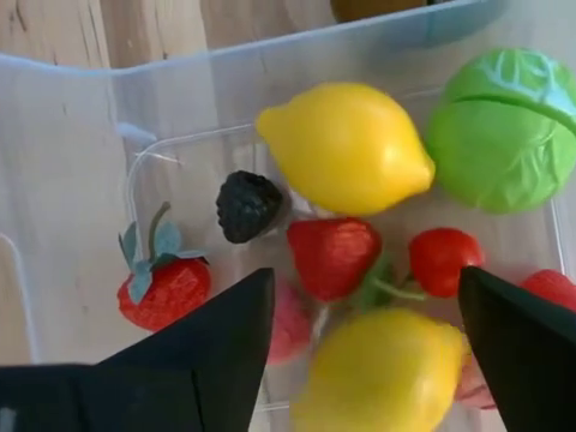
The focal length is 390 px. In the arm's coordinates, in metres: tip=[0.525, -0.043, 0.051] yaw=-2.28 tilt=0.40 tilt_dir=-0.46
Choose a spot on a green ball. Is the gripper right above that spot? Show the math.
Green ball: pixel (510, 114)
Going straight down, the gripper lands at: (372, 272)
Error right in the image ≈ 0.041 m
Error up in the image ≈ 0.049 m
Image right, in the arm's axes = (cos(yaw), sin(yaw)) = (cos(-2.28), sin(-2.28)) = (-0.651, -0.759)
Image up, in the arm's axes = (-sin(yaw), cos(yaw)) = (0.759, -0.651)
Move = error right × image right + error up × image up = 0.041 × (-0.651, -0.759) + 0.049 × (0.759, -0.651) = (0.010, -0.063) m
New position = tip + move = (0.525, -0.043) + (0.010, -0.063) = (0.535, -0.106) m
Length of the move = √(0.010² + (-0.063)²) = 0.064 m
Lined up (within 0.02 m)? 0.064 ≥ 0.02, so no
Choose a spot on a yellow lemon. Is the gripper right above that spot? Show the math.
Yellow lemon: pixel (378, 371)
Going straight down, the gripper lands at: (372, 272)
Error right in the image ≈ 0.003 m
Error up in the image ≈ -0.028 m
Image right, in the arm's axes = (cos(yaw), sin(yaw)) = (cos(-2.28), sin(-2.28)) = (-0.651, -0.759)
Image up, in the arm's axes = (-sin(yaw), cos(yaw)) = (0.759, -0.651)
Move = error right × image right + error up × image up = 0.003 × (-0.651, -0.759) + (-0.028) × (0.759, -0.651) = (-0.023, 0.016) m
New position = tip + move = (0.525, -0.043) + (-0.023, 0.016) = (0.502, -0.027) m
Length of the move = √((-0.023)² + 0.016²) = 0.028 m
Lined up (within 0.02 m)? 0.028 ≥ 0.02, so no
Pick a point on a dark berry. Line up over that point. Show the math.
Dark berry: pixel (250, 204)
Going straight down, the gripper lands at: (372, 272)
Error right in the image ≈ -0.044 m
Error up in the image ≈ 0.025 m
Image right, in the arm's axes = (cos(yaw), sin(yaw)) = (cos(-2.28), sin(-2.28)) = (-0.651, -0.759)
Image up, in the arm's axes = (-sin(yaw), cos(yaw)) = (0.759, -0.651)
Move = error right × image right + error up × image up = -0.044 × (-0.651, -0.759) + 0.025 × (0.759, -0.651) = (0.048, 0.017) m
New position = tip + move = (0.525, -0.043) + (0.048, 0.017) = (0.573, -0.026) m
Length of the move = √(0.048² + 0.017²) = 0.051 m
Lined up before moving (within 0.02 m)? 0.051 ≥ 0.02, so no
